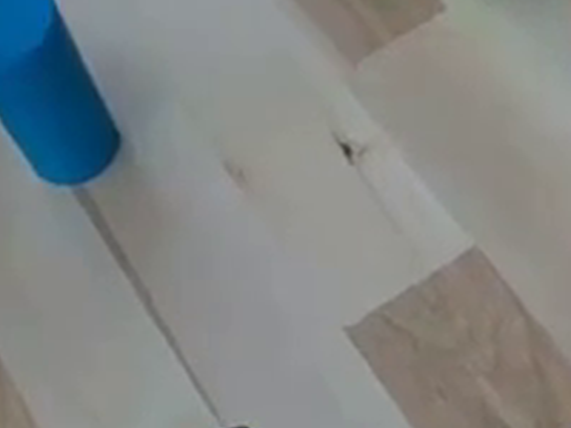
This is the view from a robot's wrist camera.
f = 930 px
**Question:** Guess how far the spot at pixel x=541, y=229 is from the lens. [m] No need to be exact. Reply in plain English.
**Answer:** Seen from the camera, the spot at pixel x=541, y=229 lies at a depth of 0.27m.

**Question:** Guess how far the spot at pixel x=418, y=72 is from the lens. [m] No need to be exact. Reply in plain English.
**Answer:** Seen from the camera, the spot at pixel x=418, y=72 lies at a depth of 0.30m.

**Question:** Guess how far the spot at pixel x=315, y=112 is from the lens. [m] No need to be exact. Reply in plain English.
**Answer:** Seen from the camera, the spot at pixel x=315, y=112 lies at a depth of 0.29m.

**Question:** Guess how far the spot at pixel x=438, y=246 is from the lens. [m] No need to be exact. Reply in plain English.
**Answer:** Seen from the camera, the spot at pixel x=438, y=246 lies at a depth of 0.27m.

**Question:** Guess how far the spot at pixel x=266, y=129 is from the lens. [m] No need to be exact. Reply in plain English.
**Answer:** Seen from the camera, the spot at pixel x=266, y=129 lies at a depth of 0.29m.

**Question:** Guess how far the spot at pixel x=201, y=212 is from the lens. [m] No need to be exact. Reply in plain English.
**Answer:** Seen from the camera, the spot at pixel x=201, y=212 lies at a depth of 0.28m.

